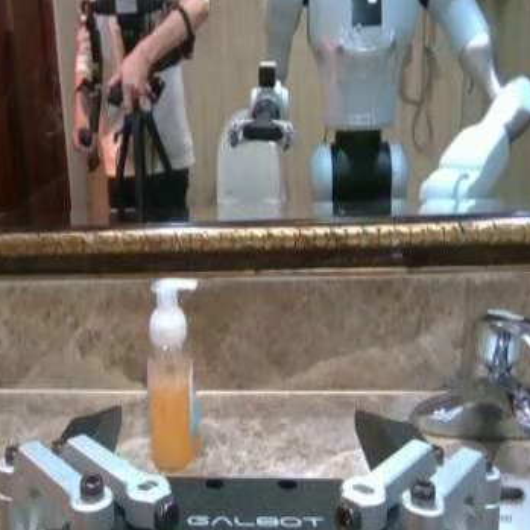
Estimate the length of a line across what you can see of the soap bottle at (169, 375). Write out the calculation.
Actual span ~ 4.7 cm
Edges: (147, 376), (191, 375)
Span in the image = sqrt((191 - 147)**2 + (376 - 375)**2) = 44 px
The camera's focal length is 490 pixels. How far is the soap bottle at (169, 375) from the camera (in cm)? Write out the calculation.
Distance from the camera = focal length * actual span / span in the image = 490 * 4.7 / 44 = 52.3 cm
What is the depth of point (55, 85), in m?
1.857
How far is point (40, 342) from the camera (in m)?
0.646
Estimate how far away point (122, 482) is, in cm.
13.0
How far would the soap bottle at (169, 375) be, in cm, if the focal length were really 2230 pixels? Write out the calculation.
Distance from the camera = focal length * actual span / span in the image = 2230 * 4.7 / 44 = 238.2 cm
